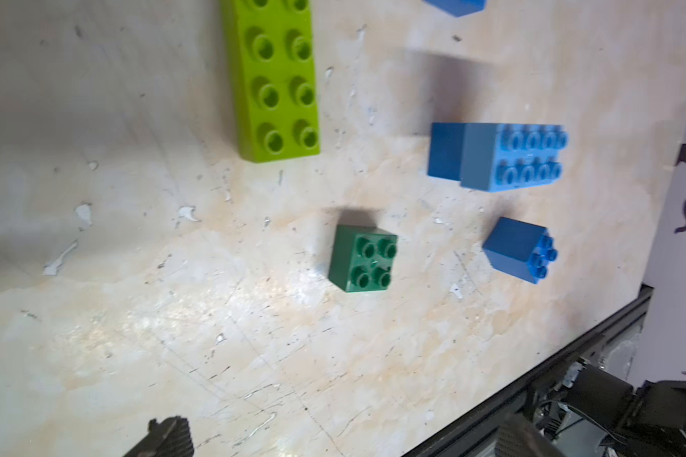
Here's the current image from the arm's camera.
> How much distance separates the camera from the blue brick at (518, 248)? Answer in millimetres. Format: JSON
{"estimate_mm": 265}
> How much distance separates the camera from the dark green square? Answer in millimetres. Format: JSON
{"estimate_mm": 187}
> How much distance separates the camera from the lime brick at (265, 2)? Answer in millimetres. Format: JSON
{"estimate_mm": 127}
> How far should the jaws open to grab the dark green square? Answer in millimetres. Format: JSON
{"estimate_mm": 35}
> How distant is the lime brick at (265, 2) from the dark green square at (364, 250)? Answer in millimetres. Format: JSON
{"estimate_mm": 113}
